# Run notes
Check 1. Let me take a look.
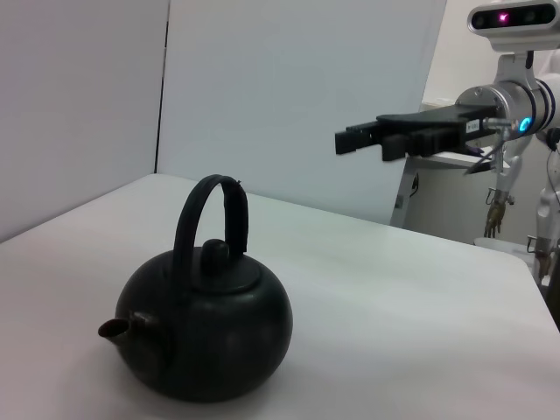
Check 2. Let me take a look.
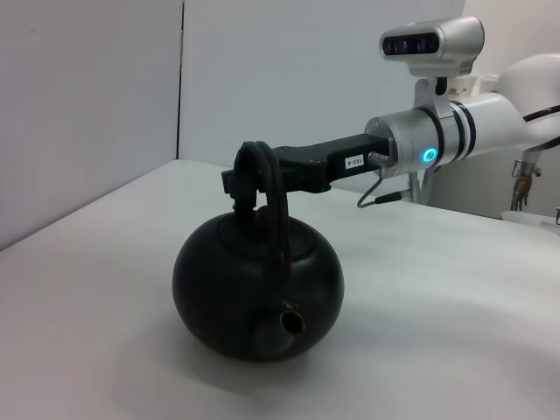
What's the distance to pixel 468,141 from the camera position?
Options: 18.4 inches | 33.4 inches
18.4 inches
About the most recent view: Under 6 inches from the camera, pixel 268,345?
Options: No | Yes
No
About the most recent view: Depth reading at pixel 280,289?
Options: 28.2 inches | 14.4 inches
14.4 inches
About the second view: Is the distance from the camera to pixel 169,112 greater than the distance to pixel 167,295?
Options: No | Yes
Yes
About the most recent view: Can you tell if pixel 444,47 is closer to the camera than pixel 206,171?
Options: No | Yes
Yes
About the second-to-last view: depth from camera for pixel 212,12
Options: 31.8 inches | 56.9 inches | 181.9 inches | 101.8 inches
31.8 inches
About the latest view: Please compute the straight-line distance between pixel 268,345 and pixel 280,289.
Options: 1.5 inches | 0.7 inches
1.5 inches
